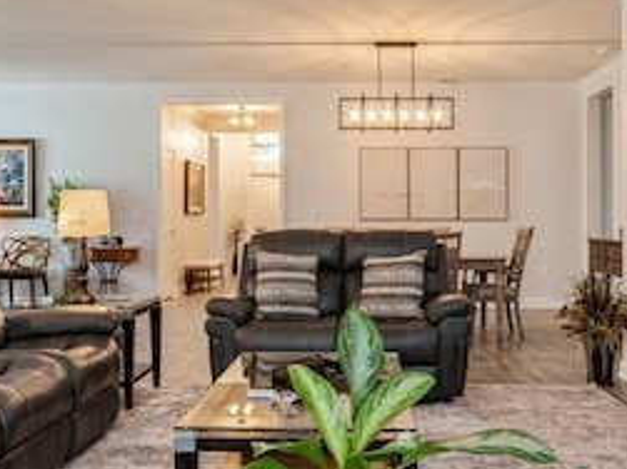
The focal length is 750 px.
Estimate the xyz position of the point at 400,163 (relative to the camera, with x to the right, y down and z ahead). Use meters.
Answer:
(1.03, -0.82, 8.62)

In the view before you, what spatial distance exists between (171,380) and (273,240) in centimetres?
113

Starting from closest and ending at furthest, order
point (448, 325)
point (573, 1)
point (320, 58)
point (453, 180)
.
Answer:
point (448, 325) < point (573, 1) < point (320, 58) < point (453, 180)

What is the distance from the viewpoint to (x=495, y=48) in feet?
22.3

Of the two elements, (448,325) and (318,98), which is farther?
(318,98)

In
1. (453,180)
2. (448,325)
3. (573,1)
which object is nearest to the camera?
(448,325)

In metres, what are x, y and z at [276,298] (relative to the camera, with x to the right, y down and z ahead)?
(-0.22, 0.39, 4.53)

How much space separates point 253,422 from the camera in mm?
2406

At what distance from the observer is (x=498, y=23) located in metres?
5.89

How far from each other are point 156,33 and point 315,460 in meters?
5.86

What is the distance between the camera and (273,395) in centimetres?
266

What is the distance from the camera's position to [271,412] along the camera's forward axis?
99.2 inches

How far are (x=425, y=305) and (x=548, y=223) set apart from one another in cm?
450

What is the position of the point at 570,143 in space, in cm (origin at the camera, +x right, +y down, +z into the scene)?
(298, -105, 849)

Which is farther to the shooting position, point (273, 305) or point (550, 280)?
point (550, 280)

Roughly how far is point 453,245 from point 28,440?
498cm

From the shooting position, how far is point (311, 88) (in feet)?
28.0

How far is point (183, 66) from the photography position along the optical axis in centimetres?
774

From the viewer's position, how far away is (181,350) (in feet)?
19.9

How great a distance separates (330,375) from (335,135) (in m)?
5.91

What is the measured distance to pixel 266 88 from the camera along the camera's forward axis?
860cm

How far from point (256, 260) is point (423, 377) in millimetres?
3720

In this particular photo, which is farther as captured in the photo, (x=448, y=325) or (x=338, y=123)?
(x=338, y=123)
